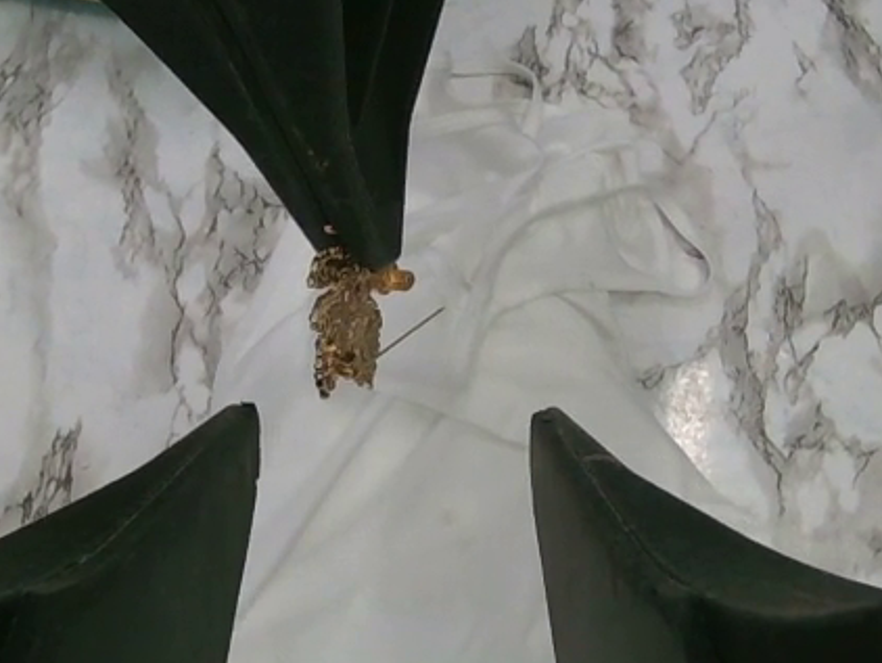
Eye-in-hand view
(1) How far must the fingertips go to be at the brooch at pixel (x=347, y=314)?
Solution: 2.4 cm
